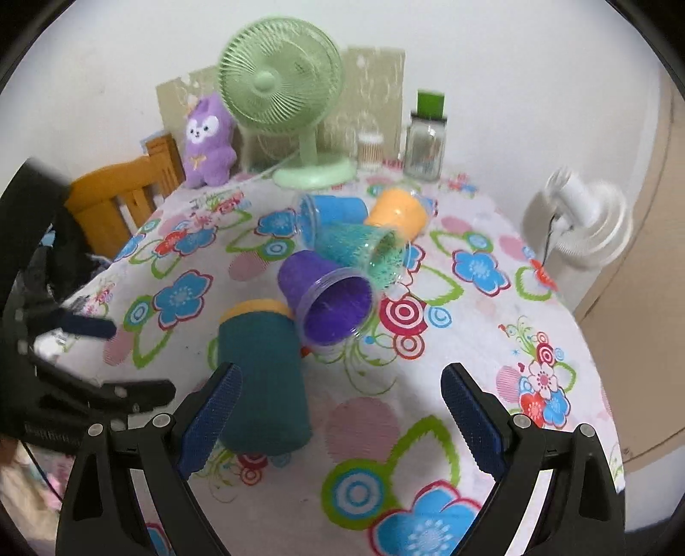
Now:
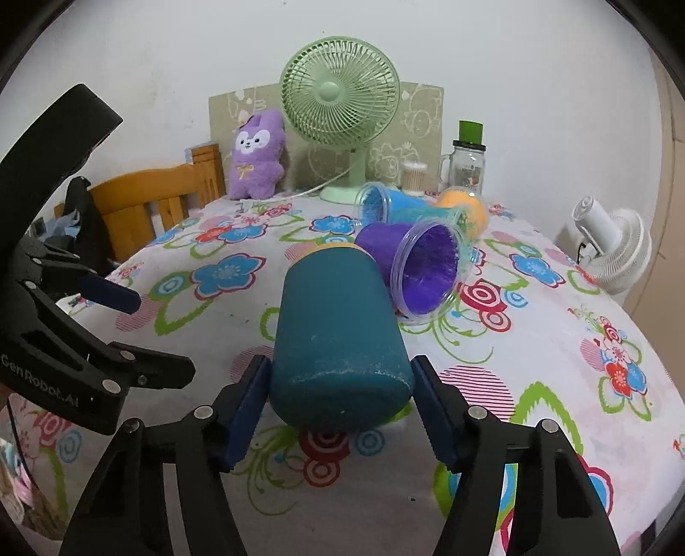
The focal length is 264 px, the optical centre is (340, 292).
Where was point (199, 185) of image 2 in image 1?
[159, 175]
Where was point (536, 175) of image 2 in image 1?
[509, 141]
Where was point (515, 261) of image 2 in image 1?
[457, 262]
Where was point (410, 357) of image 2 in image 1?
[318, 388]
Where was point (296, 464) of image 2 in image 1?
[235, 470]
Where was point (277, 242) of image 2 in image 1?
[223, 254]
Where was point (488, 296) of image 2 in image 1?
[410, 314]
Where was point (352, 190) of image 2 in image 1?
[302, 172]
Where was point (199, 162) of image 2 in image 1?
[154, 154]
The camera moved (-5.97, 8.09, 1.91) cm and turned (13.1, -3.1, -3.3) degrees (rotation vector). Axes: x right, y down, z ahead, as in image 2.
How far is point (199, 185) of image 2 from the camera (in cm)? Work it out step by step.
Same point in image 1: (159, 175)
Lens distortion: too large to triangulate
Depth ~ 58.7 cm
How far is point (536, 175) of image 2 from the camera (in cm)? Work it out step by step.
Same point in image 1: (509, 141)
Lens distortion: too large to triangulate
Depth ~ 53.9 cm
